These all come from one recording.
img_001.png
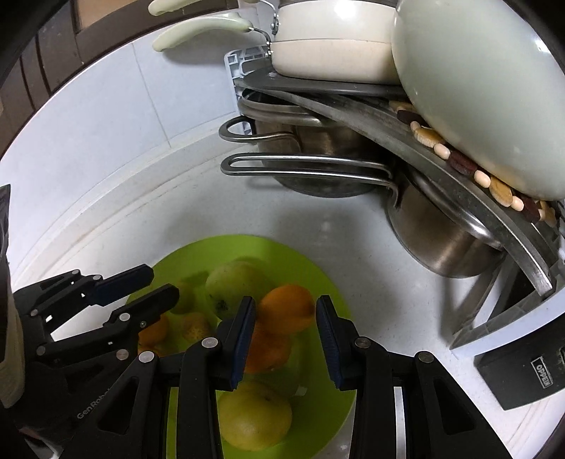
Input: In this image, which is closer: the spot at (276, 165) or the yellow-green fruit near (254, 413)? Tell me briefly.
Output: the yellow-green fruit near (254, 413)
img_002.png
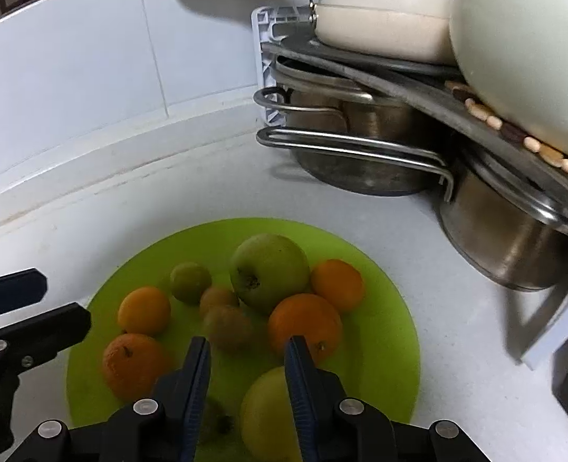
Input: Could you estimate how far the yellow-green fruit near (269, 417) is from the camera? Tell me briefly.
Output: 12.2 centimetres.
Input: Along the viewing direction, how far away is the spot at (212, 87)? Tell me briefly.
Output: About 37.7 centimetres from the camera.
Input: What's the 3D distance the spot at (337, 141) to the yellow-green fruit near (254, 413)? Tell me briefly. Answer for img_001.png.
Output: Straight line: 21.8 centimetres.
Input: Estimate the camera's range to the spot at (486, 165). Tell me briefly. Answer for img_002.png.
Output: Close to 20.1 centimetres.
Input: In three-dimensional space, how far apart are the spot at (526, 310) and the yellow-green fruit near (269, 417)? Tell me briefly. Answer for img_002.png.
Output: 22.3 centimetres
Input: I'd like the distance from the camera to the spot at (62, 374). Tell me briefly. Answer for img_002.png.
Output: About 17.2 centimetres.
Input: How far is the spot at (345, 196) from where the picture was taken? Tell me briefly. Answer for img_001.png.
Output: Estimated at 24.6 centimetres.
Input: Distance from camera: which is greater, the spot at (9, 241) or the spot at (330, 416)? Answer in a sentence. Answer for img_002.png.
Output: That's the spot at (9, 241).
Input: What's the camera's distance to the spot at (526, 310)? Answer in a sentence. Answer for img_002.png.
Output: It's 20.6 centimetres away.
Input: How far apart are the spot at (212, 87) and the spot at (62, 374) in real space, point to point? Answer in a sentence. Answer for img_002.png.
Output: My estimate is 35.5 centimetres.
